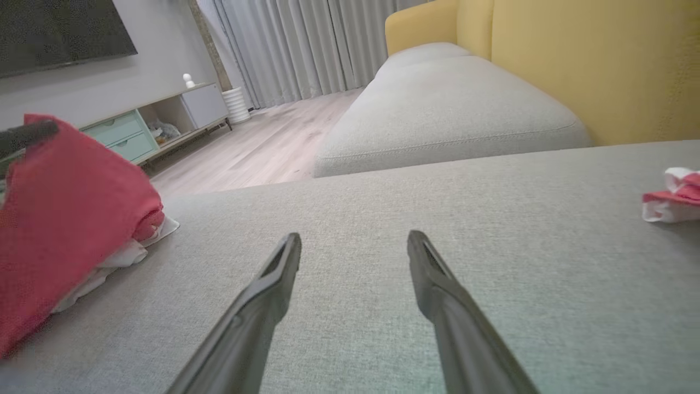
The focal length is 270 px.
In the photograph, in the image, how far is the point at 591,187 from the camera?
0.231 m

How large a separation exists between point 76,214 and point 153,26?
319.3 cm

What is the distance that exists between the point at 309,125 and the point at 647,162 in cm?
225.3

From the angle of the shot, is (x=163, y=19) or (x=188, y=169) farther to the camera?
(x=163, y=19)

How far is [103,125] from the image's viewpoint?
5.677 feet

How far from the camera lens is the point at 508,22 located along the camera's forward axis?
969mm

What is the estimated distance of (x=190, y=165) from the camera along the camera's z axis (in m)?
2.091

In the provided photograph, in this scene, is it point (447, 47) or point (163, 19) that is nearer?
point (447, 47)

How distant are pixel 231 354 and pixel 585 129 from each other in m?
0.638

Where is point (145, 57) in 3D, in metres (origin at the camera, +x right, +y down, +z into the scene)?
(-1.822, -1.435, 2.310)

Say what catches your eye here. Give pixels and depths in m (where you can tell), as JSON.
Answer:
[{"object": "dark screen", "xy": [55, 27]}, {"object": "low cabinet", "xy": [164, 120], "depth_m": 2.445}, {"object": "pale wall", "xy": [82, 82], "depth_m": 1.841}]

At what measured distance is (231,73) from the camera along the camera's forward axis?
127.47 inches

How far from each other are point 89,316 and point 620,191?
482 mm

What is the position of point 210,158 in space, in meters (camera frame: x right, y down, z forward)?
(-1.107, -0.480, 2.121)

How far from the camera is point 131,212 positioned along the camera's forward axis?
0.292 meters

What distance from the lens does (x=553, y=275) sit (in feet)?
0.542

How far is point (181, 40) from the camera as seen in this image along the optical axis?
268.4 cm

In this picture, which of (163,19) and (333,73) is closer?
(163,19)
